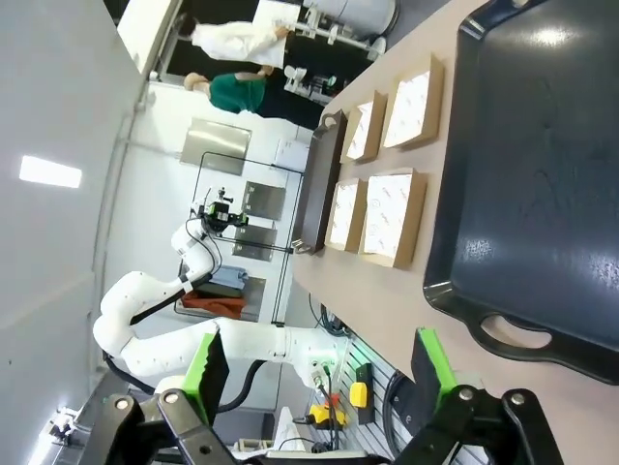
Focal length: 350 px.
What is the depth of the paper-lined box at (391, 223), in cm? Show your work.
Real size ≈ 14.4 cm
Edges: (386, 265), (398, 170)
Size in the image = √((398 − 386)² + (265 − 170)²) = 96 px
Depth = focal length × real size / size in the image = 350 × 14.4 / 96 = 52.5 cm
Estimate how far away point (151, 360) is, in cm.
87.3
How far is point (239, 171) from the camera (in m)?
4.08
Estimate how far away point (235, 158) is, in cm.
405.2
